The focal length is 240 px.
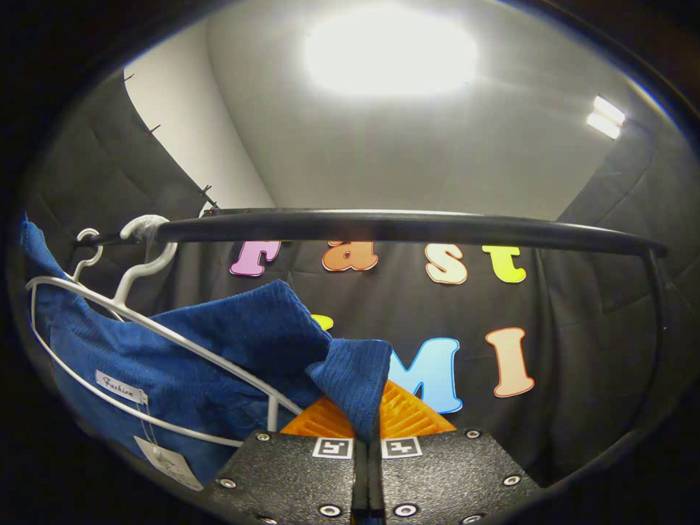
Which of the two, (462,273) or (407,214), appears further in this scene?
(462,273)

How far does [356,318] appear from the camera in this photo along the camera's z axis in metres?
0.753

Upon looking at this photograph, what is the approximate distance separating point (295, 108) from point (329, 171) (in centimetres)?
86.9

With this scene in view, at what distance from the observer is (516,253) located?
33.25 inches

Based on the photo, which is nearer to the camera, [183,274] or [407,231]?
[407,231]

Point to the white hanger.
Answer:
(117, 306)

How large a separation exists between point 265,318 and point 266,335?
1.4 cm

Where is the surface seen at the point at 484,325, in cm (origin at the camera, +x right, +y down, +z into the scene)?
(44.3, 23.7, 65.7)

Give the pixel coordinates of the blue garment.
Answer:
(354, 372)

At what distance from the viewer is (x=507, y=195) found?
77.78 inches

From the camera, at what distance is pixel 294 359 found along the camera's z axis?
13.6cm

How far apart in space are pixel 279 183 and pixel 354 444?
2817 millimetres

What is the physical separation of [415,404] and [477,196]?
2588 mm

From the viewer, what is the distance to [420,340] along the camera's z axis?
0.667 meters

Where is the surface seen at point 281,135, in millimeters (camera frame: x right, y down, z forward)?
(-672, -1372, 1859)

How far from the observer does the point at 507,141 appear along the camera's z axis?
1392 mm

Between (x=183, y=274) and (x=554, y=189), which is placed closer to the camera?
(x=183, y=274)

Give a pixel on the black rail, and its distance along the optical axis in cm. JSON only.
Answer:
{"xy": [408, 227], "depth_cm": 10.9}

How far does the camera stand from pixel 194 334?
12.9 centimetres

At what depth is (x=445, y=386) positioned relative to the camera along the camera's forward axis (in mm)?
547
